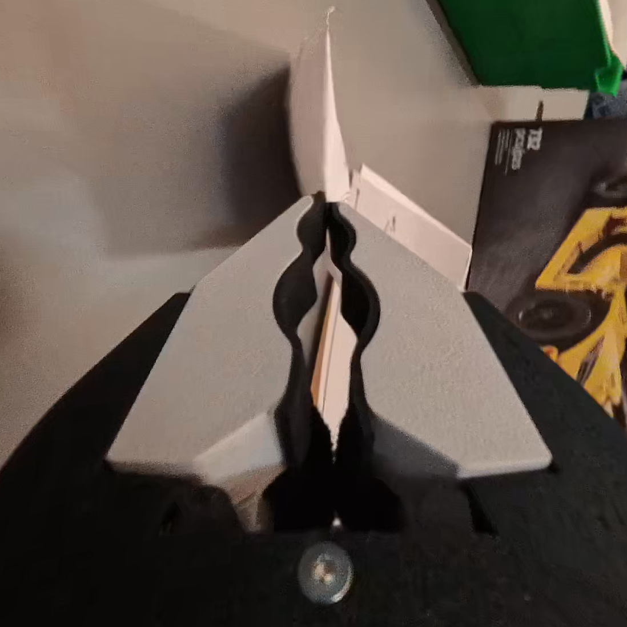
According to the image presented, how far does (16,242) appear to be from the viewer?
6.02 inches

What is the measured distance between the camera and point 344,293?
0.354ft

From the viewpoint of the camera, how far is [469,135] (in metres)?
0.371

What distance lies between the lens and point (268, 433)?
72mm

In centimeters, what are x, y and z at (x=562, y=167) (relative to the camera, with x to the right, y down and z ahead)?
(20.9, -12.3, 36.1)

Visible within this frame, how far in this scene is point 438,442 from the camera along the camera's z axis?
69 mm

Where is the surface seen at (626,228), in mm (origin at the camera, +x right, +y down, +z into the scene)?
(241, -67, 336)

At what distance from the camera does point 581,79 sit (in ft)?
1.007

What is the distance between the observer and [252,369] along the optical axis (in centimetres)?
8.1

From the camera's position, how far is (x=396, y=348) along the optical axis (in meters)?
0.084

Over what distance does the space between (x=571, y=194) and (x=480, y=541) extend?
0.381 metres
